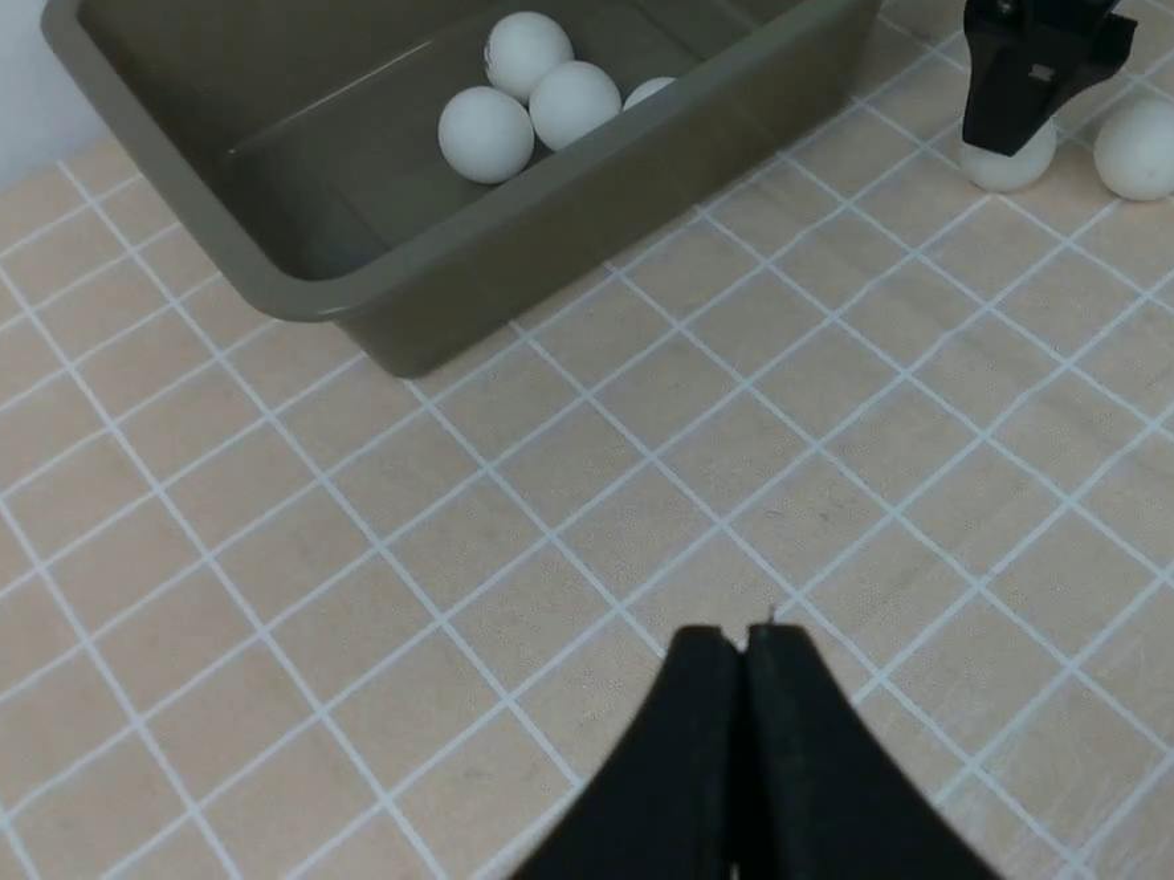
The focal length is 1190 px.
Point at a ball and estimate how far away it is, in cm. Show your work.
Position in the image: (1149, 133)
Opposite edges: (1147, 98), (1147, 200)
Apparent size = 200 − 98 = 102 px
Physical size ≈ 4.1 cm
Depth = focal length × physical size ÷ apparent size = 1190 × 4.1 ÷ 102 = 47.8 cm
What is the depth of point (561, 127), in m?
0.503
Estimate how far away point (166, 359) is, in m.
0.486
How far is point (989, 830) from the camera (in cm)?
36.3
